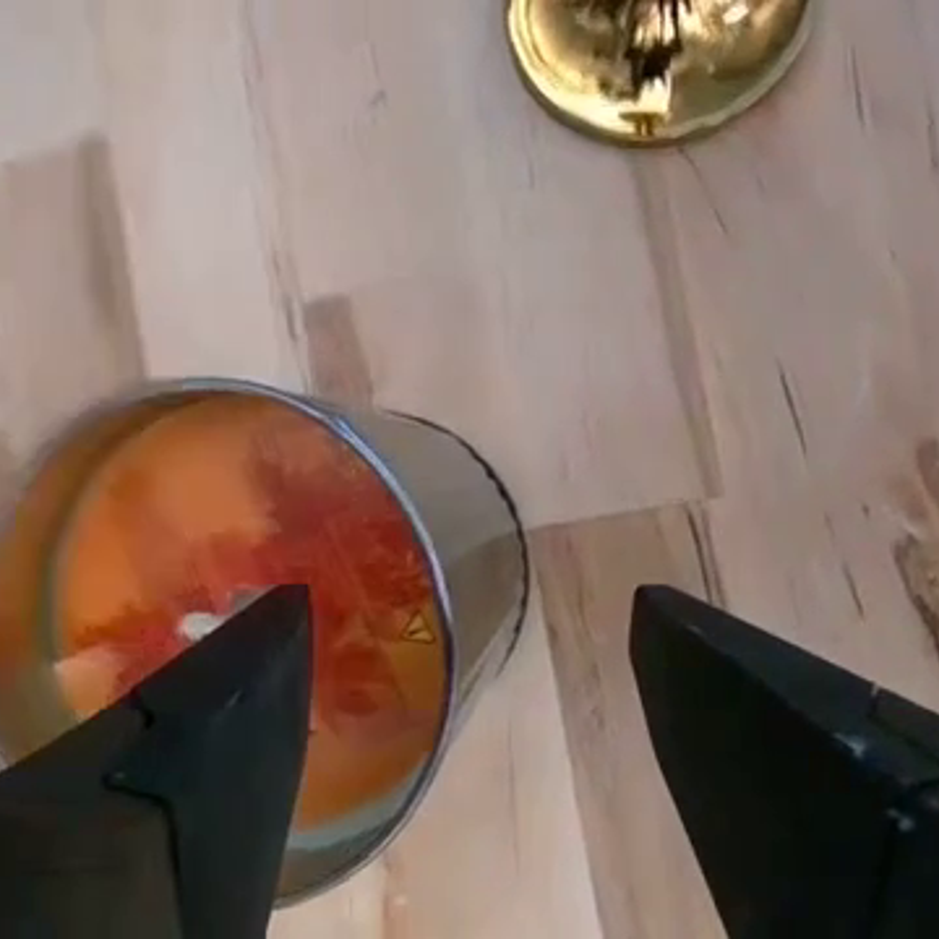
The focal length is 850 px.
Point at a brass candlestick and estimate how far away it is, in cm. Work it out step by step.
Position in the image: (642, 69)
Edge pixels: (522, 71), (786, 71)
Apparent span = 786 − 522 = 264 px
Physical span ≈ 5.5 cm
Depth = focal length × physical span / apparent span = 850 × 5.5 / 264 = 17.7 cm
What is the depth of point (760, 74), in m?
0.177
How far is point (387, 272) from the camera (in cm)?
20.2
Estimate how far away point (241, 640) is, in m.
0.086
